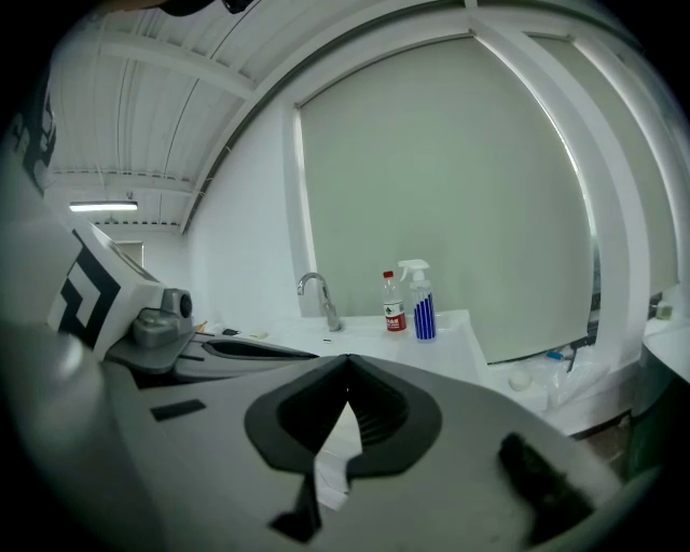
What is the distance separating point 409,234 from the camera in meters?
0.727

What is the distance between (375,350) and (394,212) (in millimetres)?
623

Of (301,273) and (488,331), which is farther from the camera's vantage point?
(301,273)

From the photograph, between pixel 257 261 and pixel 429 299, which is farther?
pixel 257 261

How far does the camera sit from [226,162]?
1.328m

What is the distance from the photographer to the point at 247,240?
1079 mm

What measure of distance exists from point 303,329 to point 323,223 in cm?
60.5

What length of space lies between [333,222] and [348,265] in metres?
0.266

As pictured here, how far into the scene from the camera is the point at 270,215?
0.942m

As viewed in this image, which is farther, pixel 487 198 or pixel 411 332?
pixel 487 198

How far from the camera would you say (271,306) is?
0.978 m

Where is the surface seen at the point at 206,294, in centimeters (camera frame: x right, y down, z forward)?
(-174.8, 24.2, 163.8)

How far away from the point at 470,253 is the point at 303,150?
1.228 metres

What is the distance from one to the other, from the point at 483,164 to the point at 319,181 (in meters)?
0.900

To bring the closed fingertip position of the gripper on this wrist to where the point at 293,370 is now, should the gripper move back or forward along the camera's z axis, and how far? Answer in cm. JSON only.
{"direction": "back", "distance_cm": 2.9}

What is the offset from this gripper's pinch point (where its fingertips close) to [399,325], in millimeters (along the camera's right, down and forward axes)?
(168, 102, 375)

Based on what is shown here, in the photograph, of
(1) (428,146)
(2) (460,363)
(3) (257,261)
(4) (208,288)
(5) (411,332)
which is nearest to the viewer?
(2) (460,363)

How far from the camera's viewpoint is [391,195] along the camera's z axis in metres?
0.745

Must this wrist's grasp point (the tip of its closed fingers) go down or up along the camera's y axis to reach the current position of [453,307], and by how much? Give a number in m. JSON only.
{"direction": "down", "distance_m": 0.095}

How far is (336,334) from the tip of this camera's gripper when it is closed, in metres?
0.552

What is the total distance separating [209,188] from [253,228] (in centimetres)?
146.2

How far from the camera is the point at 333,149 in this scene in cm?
87.0

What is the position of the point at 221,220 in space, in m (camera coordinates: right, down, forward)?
(-1.243, -0.542, 1.326)

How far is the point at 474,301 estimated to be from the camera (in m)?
0.612

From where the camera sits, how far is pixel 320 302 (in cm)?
99.0

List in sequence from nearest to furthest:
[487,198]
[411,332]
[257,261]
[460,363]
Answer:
[460,363] → [411,332] → [487,198] → [257,261]

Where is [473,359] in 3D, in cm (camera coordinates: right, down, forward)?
(25.4, 17.0, 25.8)
